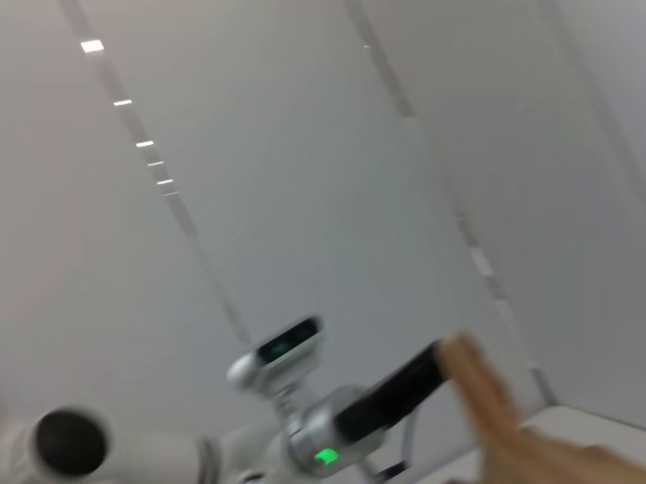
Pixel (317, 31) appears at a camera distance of 38.5in.
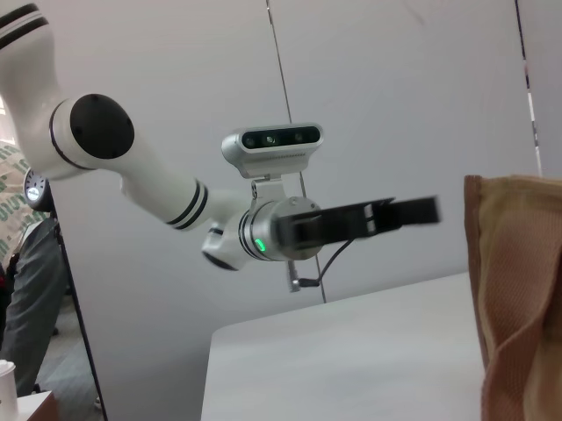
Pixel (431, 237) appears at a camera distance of 36.1in.
